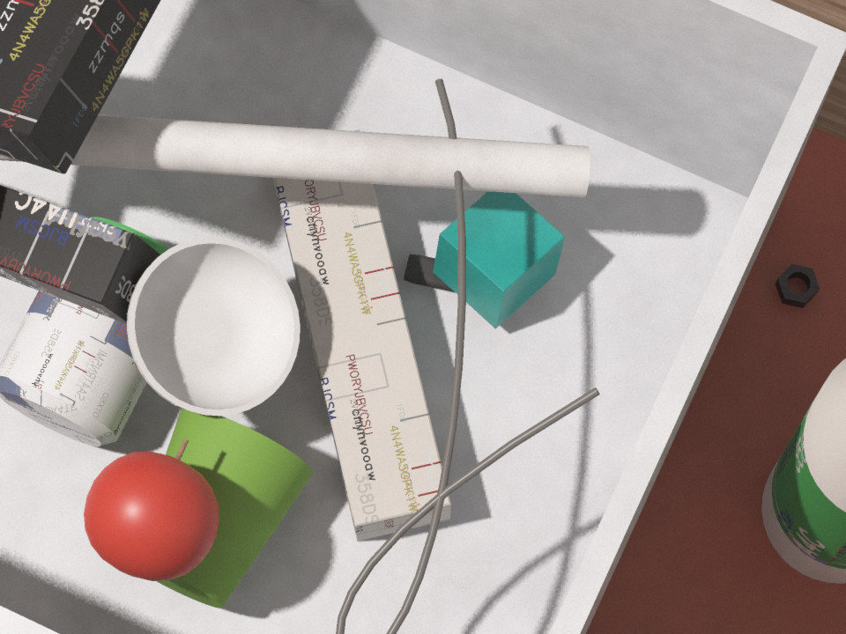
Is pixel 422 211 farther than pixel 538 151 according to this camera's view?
Yes

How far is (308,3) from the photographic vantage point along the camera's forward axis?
1377 mm

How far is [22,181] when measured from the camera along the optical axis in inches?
53.26

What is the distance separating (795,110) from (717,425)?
9.38 inches

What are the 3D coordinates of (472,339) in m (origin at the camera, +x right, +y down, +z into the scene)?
(0.026, 0.012, 1.329)

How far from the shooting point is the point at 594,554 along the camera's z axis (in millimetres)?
1078

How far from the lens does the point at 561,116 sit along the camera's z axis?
4.470 ft

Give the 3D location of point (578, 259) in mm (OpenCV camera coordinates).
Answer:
(81, -30, 1341)

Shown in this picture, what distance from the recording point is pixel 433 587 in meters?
1.29

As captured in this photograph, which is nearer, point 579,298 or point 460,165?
point 460,165

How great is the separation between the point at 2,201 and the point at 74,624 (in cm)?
21.7

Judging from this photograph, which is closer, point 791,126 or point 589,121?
point 791,126

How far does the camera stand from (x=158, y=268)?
1243 millimetres

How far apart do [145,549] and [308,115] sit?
0.29 metres

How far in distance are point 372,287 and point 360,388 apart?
0.174 ft

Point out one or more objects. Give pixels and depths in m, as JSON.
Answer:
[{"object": "block", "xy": [500, 254], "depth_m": 1.285}, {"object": "box", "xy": [362, 352], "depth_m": 1.286}]

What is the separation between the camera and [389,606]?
1.29m

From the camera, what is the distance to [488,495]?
1306mm
